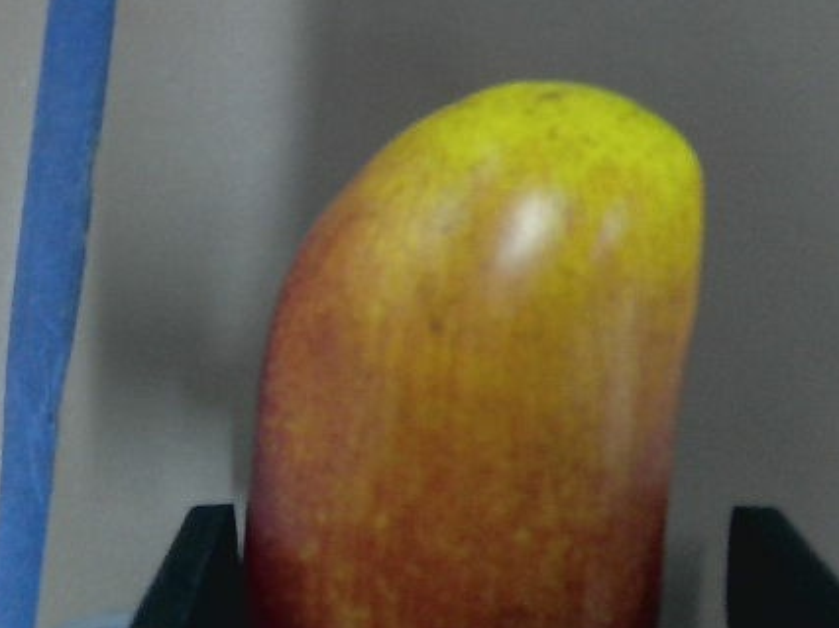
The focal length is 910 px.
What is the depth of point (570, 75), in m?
0.151
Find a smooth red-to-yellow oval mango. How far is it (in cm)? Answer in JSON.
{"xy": [488, 311], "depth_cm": 11.0}
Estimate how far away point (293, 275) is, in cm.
12.8
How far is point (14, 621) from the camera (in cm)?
17.1
